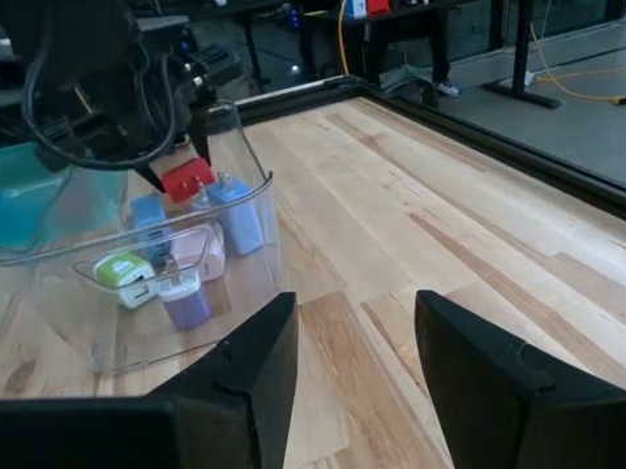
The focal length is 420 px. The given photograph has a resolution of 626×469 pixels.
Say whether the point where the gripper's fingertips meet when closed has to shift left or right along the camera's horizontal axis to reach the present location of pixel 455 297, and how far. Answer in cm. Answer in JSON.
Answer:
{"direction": "right", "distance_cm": 9.0}

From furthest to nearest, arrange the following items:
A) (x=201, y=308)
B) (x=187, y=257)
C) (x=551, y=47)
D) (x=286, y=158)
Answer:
1. (x=551, y=47)
2. (x=286, y=158)
3. (x=201, y=308)
4. (x=187, y=257)

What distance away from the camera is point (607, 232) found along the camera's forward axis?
0.33 m

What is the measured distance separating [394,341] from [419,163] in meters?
0.28

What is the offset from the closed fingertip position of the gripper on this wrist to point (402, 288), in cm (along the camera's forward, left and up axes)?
(20.9, -5.5, -2.2)

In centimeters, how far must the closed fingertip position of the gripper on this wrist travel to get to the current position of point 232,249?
17.7

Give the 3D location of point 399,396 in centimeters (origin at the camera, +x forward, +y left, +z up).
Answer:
(24.3, -5.0, -9.4)

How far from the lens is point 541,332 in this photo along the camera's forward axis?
26.4 centimetres

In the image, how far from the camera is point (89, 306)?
0.26m

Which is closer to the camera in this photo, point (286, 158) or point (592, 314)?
point (592, 314)

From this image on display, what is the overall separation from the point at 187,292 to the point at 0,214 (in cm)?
31.2

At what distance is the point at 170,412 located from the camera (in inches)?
1.40

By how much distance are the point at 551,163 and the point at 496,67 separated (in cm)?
372.0

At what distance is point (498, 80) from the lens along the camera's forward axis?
3.60 m

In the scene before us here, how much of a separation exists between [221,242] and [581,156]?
2617 mm

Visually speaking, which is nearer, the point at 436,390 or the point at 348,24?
the point at 436,390

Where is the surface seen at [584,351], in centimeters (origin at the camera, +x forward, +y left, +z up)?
(24.8, -16.3, -7.0)

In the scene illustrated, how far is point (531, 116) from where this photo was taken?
9.512 ft

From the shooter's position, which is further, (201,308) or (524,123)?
(524,123)

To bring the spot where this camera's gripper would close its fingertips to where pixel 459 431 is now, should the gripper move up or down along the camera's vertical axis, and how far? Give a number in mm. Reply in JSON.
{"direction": "down", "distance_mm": 19}

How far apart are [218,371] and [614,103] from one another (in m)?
3.59

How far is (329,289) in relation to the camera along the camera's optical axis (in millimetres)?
332

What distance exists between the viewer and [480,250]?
340 millimetres

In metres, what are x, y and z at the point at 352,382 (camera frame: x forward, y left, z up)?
(0.256, -0.024, -0.090)

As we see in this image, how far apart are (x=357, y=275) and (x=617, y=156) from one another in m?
2.54

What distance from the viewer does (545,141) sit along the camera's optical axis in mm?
2562

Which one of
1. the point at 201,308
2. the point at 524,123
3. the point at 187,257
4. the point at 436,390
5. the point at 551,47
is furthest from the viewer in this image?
the point at 551,47
